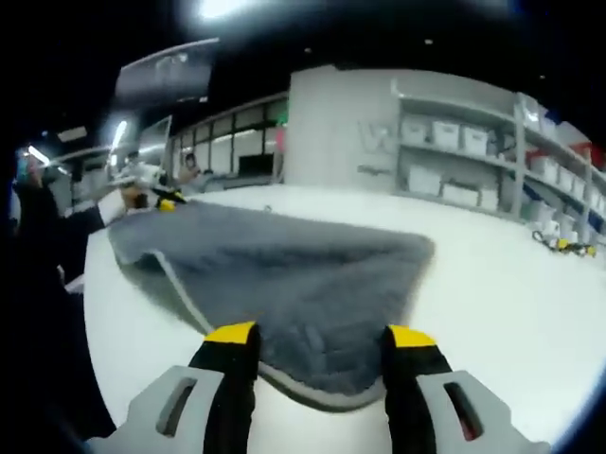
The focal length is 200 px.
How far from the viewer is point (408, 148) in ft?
7.488

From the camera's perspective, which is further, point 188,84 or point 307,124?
point 307,124

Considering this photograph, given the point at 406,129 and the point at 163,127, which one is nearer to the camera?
the point at 163,127

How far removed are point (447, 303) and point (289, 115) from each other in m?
3.303

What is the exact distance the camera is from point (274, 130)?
3.513 meters

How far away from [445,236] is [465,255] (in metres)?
0.096

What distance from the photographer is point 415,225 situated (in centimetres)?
42.5

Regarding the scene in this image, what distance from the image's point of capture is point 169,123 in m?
0.572

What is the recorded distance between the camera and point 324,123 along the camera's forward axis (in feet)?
8.771

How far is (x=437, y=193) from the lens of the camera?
1.993m

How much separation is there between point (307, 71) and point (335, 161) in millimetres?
1680

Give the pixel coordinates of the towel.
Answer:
(284,275)

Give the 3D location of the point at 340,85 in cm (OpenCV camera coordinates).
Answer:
(36.9, -226.7, 241.6)

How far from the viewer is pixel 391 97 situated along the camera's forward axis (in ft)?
7.178

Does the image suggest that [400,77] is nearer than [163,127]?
No

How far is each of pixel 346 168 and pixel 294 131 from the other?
101.2cm

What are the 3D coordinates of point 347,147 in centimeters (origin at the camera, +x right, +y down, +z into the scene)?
(44.4, -125.9, 266.3)

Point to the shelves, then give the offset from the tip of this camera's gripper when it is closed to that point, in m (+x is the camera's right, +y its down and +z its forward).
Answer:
(473, 169), offset (2.054, -0.911, 1.800)

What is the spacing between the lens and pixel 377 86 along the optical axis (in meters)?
2.216
